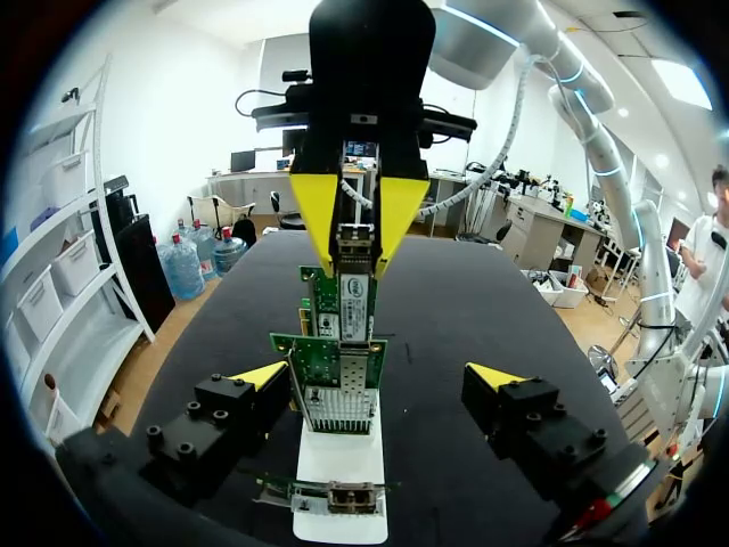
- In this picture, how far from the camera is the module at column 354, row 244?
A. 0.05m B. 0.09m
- B
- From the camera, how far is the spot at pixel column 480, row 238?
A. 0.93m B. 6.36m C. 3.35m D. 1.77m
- D
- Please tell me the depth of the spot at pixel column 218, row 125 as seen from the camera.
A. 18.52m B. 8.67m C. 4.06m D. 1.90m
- D
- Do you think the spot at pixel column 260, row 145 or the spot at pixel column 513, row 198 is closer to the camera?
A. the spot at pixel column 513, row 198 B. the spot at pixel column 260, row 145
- A
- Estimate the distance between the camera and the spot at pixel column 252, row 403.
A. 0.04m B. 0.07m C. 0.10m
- B
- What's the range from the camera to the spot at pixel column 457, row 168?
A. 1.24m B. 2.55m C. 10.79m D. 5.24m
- B
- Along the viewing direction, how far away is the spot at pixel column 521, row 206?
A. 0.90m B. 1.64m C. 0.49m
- B
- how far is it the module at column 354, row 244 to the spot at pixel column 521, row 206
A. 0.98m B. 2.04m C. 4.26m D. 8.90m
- B
